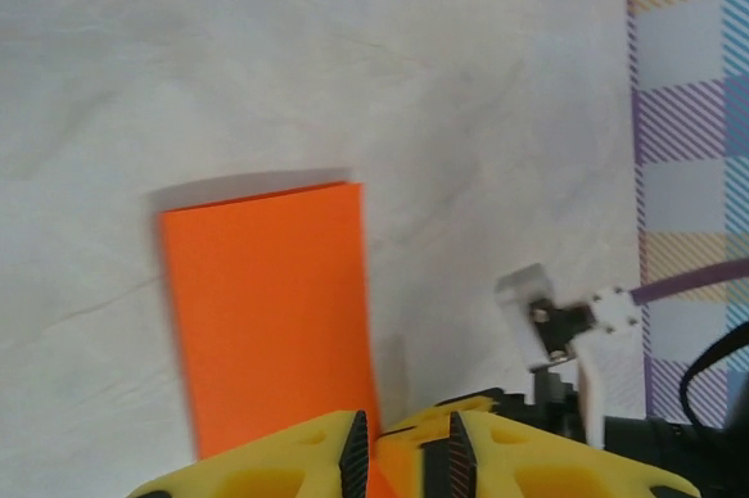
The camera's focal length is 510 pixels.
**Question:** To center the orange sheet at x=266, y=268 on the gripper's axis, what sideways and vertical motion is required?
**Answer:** Left 5.7 centimeters and down 2.8 centimeters

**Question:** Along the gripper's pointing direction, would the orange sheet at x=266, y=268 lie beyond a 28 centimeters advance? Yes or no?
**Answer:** No

